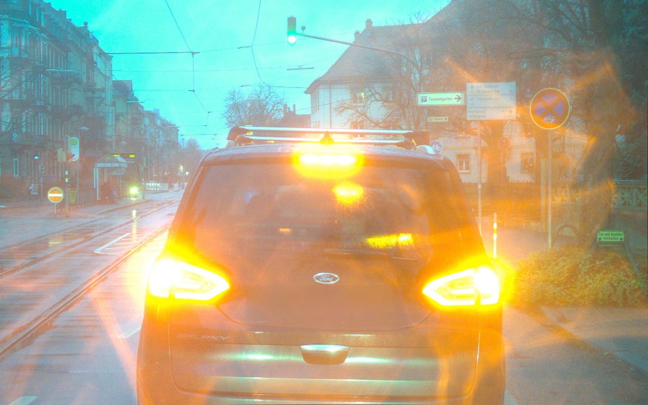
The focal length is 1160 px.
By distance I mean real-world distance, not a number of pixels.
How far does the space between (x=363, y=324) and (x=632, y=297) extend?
963 cm

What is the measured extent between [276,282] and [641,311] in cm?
949

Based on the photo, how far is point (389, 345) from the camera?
5.13 metres

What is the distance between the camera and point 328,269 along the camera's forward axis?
17.0 ft

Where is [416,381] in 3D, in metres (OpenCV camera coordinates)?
(0.42, 0.81, 5.16)

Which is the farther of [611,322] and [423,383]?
[611,322]

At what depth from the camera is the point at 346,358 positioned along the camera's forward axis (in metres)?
5.10

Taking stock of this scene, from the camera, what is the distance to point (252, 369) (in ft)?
16.7

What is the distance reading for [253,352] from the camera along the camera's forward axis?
5.16m

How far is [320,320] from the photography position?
5.17 meters

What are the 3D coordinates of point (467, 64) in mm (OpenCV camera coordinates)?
(6831, -6227, 54088)

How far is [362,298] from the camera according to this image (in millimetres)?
5180

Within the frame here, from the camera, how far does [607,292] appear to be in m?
14.2

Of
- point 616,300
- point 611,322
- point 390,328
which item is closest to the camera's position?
point 390,328

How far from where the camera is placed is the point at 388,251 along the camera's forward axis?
5197mm

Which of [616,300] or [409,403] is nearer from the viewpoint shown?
[409,403]

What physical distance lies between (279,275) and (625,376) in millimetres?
5512

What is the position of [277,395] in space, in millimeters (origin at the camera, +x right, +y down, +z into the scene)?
(-196, 870, 5138)

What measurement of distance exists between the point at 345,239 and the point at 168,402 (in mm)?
1076

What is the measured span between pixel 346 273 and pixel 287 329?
1.19 ft

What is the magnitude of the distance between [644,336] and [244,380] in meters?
7.89

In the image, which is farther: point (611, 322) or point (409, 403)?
point (611, 322)

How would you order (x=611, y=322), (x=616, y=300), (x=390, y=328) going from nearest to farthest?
(x=390, y=328), (x=611, y=322), (x=616, y=300)
